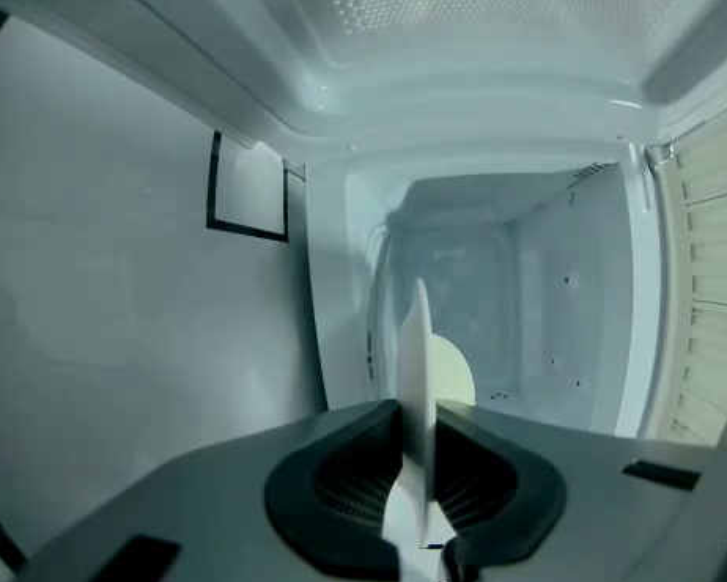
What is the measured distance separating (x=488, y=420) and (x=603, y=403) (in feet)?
0.48

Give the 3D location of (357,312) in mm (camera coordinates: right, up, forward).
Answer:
(-3, -13, 143)

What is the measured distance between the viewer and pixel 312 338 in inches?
7.10

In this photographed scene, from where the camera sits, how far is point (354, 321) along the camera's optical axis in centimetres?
14.0

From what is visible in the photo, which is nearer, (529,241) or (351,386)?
(351,386)

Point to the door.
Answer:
(90, 296)

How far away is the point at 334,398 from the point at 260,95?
0.17m

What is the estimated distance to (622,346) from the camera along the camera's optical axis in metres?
0.10

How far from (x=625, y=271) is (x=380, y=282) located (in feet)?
0.56

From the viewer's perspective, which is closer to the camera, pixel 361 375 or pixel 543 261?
pixel 361 375

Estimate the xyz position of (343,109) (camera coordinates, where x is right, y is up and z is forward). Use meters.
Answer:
(-0.011, 0.078, 0.089)

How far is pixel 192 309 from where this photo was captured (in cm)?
9.3

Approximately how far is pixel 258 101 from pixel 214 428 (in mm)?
141

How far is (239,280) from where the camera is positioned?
0.397 ft

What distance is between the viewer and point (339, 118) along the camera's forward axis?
94 mm

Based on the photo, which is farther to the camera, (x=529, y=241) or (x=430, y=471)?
(x=529, y=241)

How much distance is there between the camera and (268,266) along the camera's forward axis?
0.14 m

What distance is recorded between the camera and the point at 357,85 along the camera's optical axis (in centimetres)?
7.7
